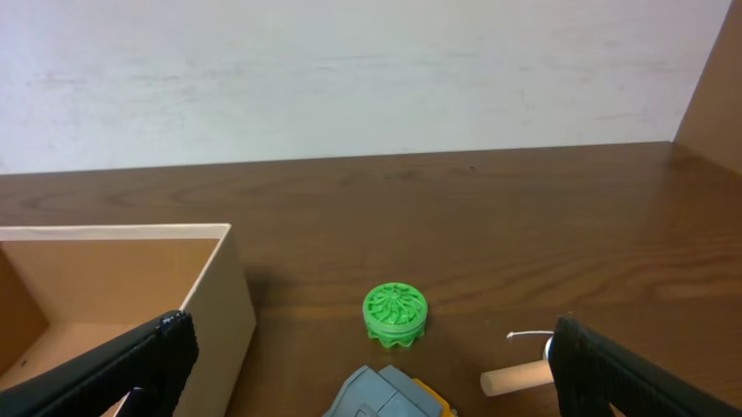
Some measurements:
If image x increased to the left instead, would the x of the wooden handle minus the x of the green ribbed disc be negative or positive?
negative

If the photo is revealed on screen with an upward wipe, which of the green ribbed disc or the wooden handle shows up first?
the wooden handle

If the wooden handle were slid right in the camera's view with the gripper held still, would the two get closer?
no

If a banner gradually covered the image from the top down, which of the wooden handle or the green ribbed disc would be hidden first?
the green ribbed disc

